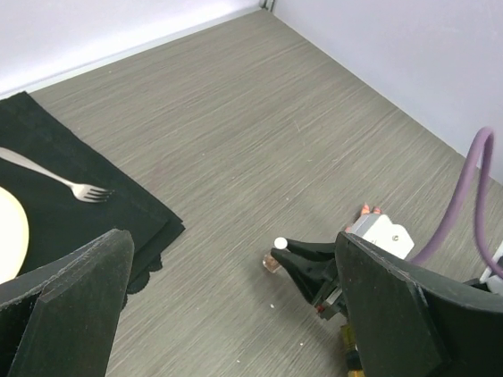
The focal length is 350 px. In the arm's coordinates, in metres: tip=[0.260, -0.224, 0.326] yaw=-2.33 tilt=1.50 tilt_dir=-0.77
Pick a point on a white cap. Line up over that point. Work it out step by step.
White cap: at (280, 244)
Spot straight below the gripper: (191, 370)
Error right in the image ≈ 0.094 m
Error up in the image ≈ 0.132 m
Image right, in the arm's axes = (cos(yaw), sin(yaw)) = (cos(-2.33), sin(-2.33)) = (-0.688, -0.725)
Image up, in the arm's axes = (-sin(yaw), cos(yaw)) = (0.725, -0.688)
Move = error right · image right + error up · image up = 0.094 · (-0.688, -0.725) + 0.132 · (0.725, -0.688) = (0.031, -0.159) m
Target = tip + move = (0.260, -0.224) + (0.031, -0.159) = (0.291, -0.383) m
Distance to move = √(0.031² + (-0.159)²) = 0.162 m
Already lined up (within 0.02 m)? 0.162 ≥ 0.02, so no
